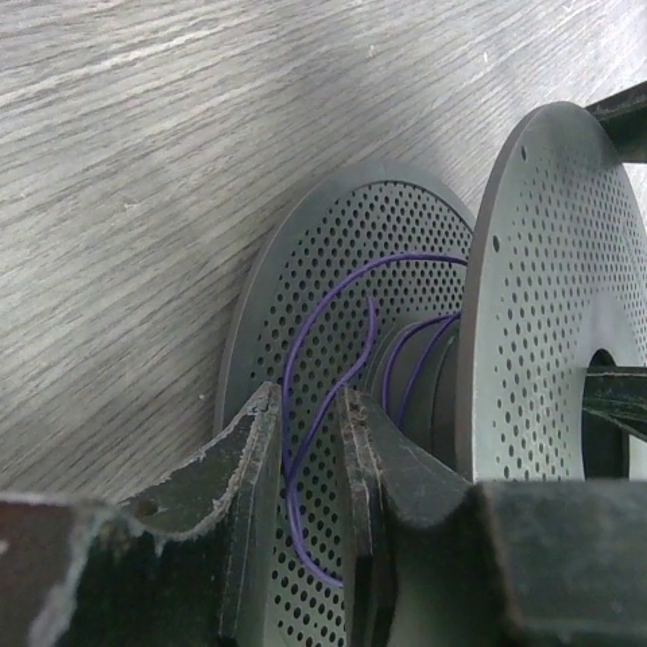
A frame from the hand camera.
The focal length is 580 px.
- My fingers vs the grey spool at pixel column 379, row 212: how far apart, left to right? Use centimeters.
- I'd say 2.2 cm right.
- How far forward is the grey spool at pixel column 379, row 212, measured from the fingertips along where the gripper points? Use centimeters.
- Close to 7.6 cm.
